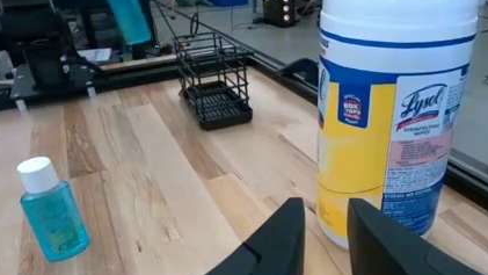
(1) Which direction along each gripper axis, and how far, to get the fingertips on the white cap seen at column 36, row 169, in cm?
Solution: left by 20.3, down by 5.9, forward by 16.1
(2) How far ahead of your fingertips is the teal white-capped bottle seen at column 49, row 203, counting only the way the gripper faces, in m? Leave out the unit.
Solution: 0.163
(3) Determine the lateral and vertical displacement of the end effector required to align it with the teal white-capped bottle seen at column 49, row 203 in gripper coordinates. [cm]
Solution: left by 20.2, down by 8.9
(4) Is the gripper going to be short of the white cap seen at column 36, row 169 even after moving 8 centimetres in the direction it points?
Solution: yes
